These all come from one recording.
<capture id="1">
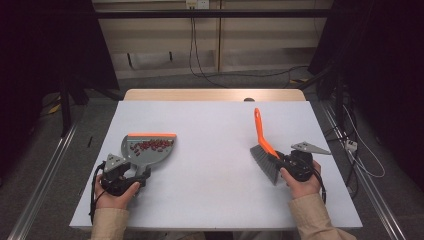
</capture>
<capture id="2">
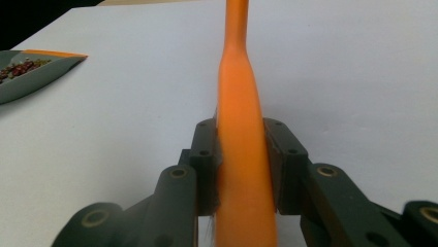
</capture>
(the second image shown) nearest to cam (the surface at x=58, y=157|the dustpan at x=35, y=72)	surface at x=58, y=157
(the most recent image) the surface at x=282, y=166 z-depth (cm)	7.5
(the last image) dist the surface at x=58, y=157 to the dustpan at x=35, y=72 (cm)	16.4
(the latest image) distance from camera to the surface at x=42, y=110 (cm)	27.8
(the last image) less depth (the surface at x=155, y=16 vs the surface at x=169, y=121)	surface at x=169, y=121
